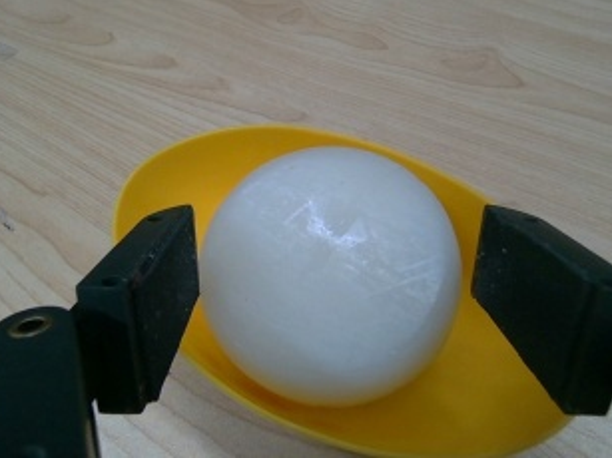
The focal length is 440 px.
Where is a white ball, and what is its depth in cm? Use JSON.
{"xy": [375, 269], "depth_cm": 9.7}
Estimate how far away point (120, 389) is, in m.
0.07
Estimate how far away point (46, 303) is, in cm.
17.6
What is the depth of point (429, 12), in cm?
22.8
